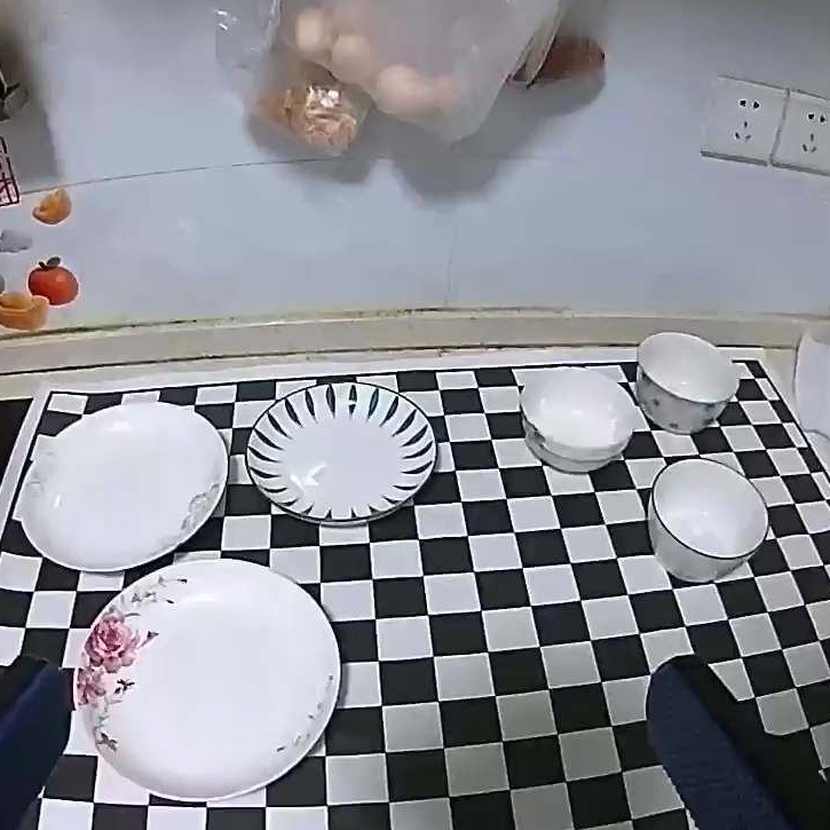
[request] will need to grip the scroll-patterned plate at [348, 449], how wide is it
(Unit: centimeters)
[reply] 17.8 cm
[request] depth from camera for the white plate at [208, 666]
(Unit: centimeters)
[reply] 51.8 cm
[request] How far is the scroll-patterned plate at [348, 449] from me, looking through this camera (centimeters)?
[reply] 67.5 cm
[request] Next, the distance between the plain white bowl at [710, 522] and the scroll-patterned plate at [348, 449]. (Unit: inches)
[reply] 13.6 in
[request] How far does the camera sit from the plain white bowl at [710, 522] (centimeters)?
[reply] 56.9 cm
